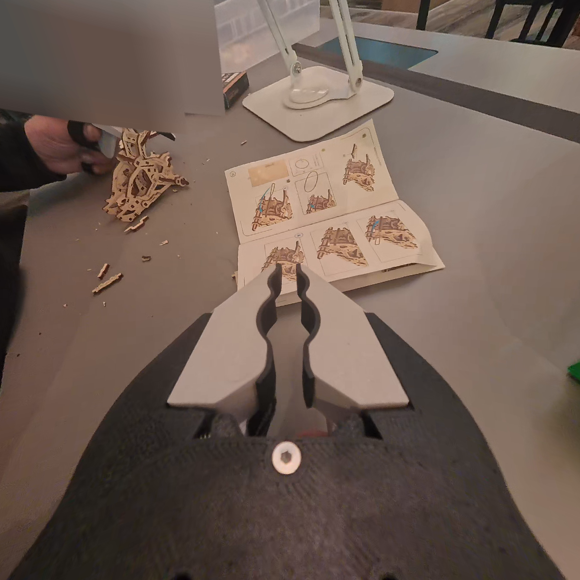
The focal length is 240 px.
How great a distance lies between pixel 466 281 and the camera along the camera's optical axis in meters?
0.184

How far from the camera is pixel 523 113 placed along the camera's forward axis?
27.4 centimetres

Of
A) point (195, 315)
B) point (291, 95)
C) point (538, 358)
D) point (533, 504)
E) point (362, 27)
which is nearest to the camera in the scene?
point (533, 504)

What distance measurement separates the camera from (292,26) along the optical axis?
53.6cm

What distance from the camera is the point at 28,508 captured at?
159 mm

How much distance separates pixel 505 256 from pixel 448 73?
0.341 metres

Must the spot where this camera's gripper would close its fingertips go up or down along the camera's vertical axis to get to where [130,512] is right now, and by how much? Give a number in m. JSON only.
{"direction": "down", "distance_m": 0.053}

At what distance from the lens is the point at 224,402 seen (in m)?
0.064

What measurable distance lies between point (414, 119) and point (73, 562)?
421mm

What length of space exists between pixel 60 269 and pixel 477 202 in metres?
0.449

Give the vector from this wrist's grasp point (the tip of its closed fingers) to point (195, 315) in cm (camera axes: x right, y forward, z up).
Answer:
(-8.4, 6.3, -3.7)

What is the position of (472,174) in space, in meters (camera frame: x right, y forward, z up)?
(0.180, 0.241, 0.114)

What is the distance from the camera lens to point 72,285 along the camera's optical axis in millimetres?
268

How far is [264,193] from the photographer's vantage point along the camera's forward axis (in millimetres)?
257

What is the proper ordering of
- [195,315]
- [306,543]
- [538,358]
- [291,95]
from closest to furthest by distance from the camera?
[306,543] < [538,358] < [195,315] < [291,95]

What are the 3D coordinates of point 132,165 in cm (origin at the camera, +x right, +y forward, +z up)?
(-19.9, 30.8, 15.8)

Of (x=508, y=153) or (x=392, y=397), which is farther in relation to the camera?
(x=508, y=153)

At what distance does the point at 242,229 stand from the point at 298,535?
0.244 metres

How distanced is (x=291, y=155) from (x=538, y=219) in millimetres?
228

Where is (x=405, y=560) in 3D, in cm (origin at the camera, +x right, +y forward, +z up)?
(1.8, 3.8, -4.2)

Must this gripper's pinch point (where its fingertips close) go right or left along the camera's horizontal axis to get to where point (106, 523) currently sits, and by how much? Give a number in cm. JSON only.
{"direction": "left", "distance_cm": 3.1}

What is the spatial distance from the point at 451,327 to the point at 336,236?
0.113 metres

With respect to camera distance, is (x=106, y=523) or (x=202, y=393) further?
(x=202, y=393)

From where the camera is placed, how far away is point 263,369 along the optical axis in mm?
72

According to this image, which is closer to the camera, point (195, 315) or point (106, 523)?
point (106, 523)

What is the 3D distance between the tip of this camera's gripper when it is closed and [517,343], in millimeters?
153

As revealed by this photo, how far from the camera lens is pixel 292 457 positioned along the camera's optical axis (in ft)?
0.172
